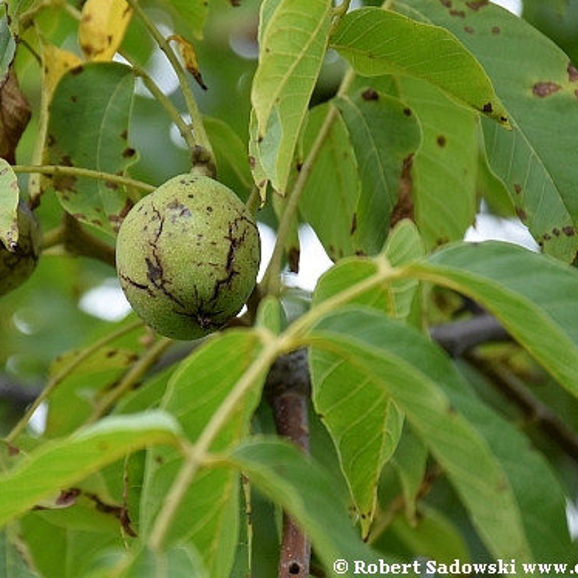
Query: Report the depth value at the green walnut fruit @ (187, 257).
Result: Depth: 0.539 meters.
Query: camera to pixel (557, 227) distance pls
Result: About 0.597 meters from the camera.
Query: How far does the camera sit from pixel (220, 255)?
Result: I'd say 0.541 meters.
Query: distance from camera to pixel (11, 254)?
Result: 0.618 meters from the camera.
